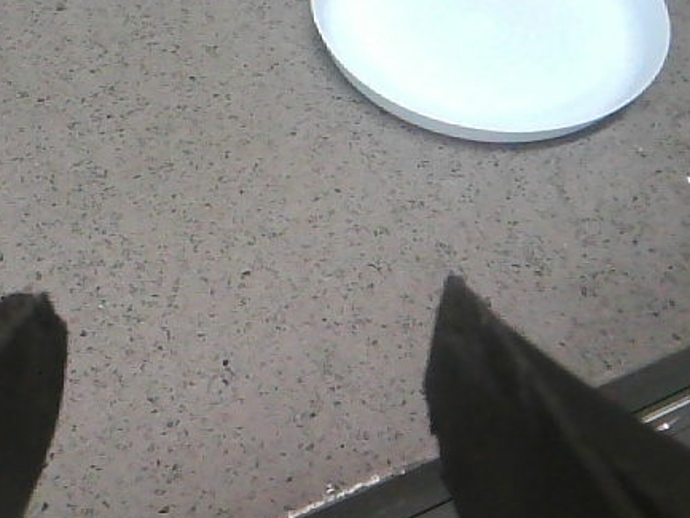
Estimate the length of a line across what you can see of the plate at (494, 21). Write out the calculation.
Real size: about 18.3 cm
Edge pixels: (314, 18), (668, 18)
Apparent size = 668 - 314 = 354 px
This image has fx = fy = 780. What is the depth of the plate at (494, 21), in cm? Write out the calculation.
Depth = focal length * real size / apparent size = 780 * 18.3 / 354 = 40.3 cm
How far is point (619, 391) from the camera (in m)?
0.312
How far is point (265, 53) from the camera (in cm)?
41.9
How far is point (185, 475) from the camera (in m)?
0.289
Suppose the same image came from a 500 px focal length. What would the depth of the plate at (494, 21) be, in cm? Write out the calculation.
Depth = focal length * real size / apparent size = 500 * 18.3 / 354 = 25.8 cm
